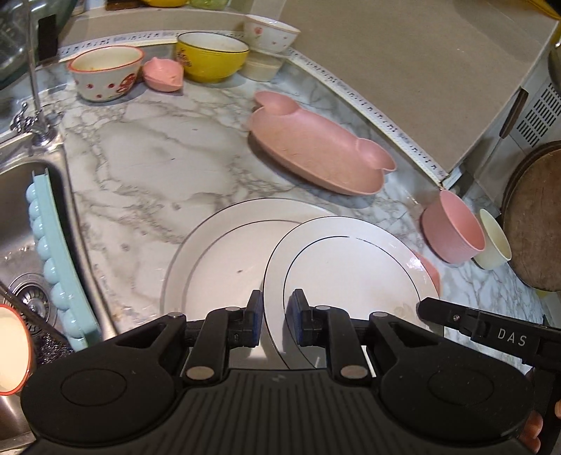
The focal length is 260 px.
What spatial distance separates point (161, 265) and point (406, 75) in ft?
1.409

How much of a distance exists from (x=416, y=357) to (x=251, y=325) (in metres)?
0.064

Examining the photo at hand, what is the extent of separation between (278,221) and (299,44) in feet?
1.470

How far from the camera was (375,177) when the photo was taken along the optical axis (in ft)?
1.123

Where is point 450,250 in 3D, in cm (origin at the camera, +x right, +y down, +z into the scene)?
(24.0, 2.5, 30.8)

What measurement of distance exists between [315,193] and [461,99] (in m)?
0.272

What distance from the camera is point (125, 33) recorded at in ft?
0.956

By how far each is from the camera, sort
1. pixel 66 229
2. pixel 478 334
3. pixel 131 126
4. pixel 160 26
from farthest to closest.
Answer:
pixel 160 26 > pixel 131 126 > pixel 66 229 > pixel 478 334

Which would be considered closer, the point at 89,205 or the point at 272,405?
the point at 272,405

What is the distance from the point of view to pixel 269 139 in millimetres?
335

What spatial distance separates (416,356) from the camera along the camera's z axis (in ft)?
0.202

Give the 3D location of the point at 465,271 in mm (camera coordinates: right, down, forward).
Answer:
(306, 62, 347)

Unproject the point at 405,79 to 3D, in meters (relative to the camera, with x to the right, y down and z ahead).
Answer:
(0.205, -0.247, 0.332)

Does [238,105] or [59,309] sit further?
[238,105]

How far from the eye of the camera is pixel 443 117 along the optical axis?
1.028ft

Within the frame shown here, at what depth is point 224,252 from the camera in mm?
194

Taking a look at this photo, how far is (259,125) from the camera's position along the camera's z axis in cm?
32.3

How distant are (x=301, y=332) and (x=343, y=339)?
29 millimetres

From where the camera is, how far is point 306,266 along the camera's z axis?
0.187 m

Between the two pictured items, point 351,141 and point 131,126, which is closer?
point 131,126

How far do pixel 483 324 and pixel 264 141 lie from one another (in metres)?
0.282

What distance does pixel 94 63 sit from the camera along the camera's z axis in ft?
0.887

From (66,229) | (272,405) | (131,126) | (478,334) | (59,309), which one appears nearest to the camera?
(272,405)
